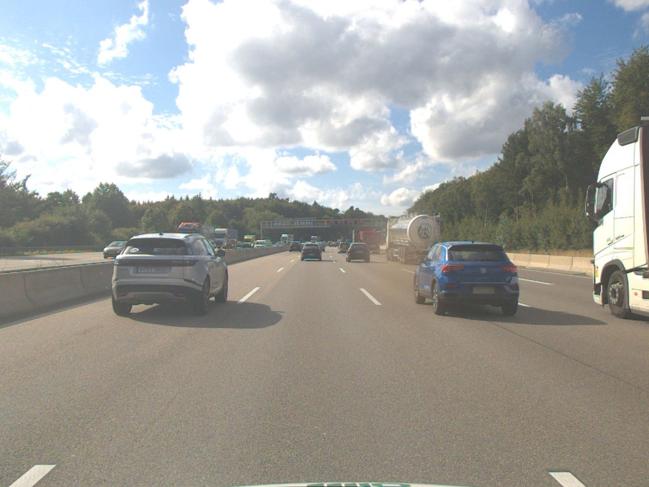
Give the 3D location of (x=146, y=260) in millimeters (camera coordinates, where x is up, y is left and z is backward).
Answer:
(-281, 3094, -11388)

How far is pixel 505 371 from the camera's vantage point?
799cm

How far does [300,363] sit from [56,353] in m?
3.41

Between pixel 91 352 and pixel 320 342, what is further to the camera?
pixel 320 342

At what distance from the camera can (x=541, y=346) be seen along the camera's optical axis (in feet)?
31.9

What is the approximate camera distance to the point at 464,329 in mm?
12010

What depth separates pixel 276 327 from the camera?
11987mm

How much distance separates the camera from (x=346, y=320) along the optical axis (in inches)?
508

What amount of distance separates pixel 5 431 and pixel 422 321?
347 inches

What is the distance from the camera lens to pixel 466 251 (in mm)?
12648

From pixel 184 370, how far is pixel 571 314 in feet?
31.7

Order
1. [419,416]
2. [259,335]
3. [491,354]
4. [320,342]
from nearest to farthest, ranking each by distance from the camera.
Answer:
[419,416] → [491,354] → [320,342] → [259,335]

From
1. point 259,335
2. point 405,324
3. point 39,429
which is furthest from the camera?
point 405,324

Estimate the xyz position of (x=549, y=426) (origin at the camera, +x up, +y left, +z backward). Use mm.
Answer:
(-1472, -1896, -5532)

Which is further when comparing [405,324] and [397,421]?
[405,324]

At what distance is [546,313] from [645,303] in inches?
83.3

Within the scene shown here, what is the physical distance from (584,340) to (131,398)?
23.8 feet

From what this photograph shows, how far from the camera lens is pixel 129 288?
1127cm

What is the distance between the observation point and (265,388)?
6.87m

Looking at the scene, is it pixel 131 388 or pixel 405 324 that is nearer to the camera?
pixel 131 388

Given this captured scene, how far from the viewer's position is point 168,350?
9.27 meters

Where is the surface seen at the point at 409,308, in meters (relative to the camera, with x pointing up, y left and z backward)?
(-1.46, -2.01, -15.52)

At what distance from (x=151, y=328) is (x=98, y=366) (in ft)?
11.9
